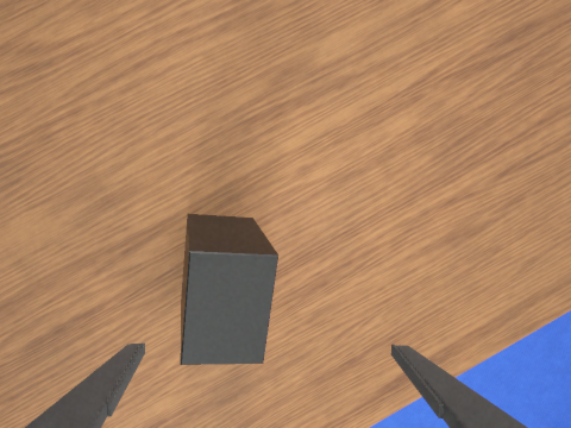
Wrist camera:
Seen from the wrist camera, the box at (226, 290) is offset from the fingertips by 21 mm left.
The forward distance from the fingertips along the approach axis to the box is 42 mm.
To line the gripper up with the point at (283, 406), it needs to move 23 mm right.
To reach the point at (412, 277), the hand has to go right.
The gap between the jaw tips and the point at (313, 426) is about 232 mm.
